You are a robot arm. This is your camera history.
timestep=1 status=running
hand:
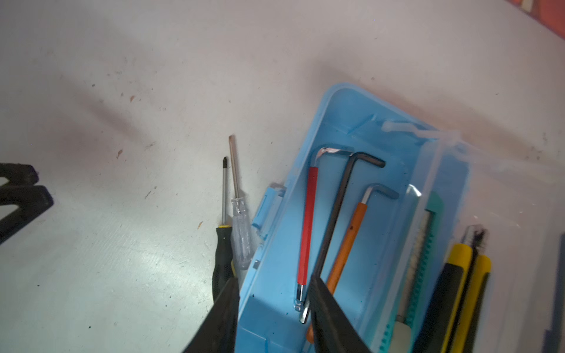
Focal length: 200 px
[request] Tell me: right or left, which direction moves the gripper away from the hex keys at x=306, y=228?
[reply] left
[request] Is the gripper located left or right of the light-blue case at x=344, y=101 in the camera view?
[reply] left
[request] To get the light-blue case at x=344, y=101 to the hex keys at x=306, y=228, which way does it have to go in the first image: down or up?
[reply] down
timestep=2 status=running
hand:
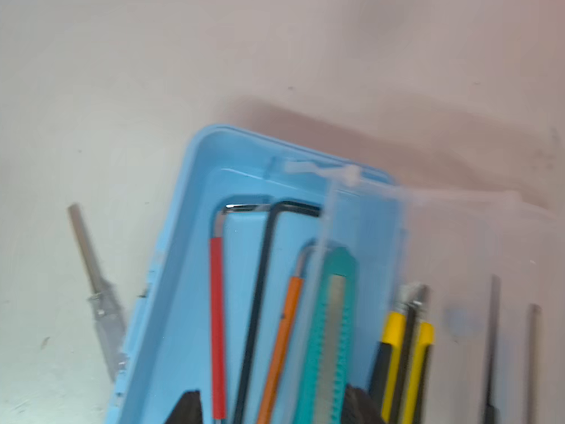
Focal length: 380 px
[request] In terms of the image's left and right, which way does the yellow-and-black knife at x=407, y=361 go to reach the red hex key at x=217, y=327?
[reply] left
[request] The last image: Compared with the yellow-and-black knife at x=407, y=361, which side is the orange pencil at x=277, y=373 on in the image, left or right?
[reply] left
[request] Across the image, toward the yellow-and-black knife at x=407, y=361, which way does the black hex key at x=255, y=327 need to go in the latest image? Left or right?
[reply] right
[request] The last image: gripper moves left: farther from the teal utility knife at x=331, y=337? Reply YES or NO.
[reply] YES
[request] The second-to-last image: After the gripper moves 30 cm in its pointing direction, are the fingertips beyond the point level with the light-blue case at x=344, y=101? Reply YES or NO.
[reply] YES
